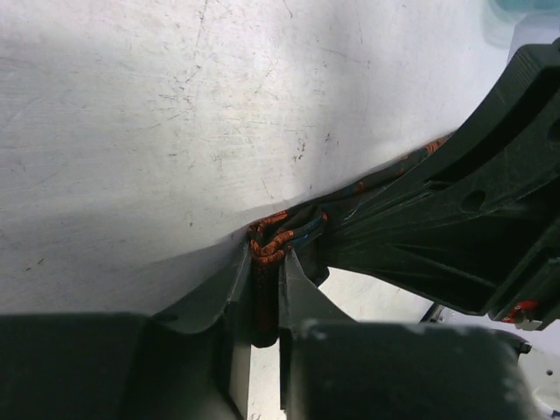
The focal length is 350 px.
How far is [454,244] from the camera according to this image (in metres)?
0.147

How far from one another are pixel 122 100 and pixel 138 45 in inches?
0.64

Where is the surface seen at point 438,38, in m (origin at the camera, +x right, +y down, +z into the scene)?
(0.138, -0.152, 0.293)

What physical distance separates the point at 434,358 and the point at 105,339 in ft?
0.100

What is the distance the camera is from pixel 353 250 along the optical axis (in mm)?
166

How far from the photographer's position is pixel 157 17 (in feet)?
0.321

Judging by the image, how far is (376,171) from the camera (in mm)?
250

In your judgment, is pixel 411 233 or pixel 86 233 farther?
pixel 411 233

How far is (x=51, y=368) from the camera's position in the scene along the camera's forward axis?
0.030m

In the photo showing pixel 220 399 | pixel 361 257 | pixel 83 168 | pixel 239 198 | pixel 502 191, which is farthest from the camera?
pixel 361 257

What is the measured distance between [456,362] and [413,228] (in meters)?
0.120

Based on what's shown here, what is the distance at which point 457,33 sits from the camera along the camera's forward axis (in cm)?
33.4

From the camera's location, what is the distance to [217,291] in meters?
0.092

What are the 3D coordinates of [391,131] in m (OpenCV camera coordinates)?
(0.084, -0.061, 0.255)

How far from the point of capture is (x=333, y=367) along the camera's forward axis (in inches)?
1.20

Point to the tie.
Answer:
(273, 239)

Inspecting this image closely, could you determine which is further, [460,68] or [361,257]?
[460,68]

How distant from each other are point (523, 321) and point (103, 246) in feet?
0.535
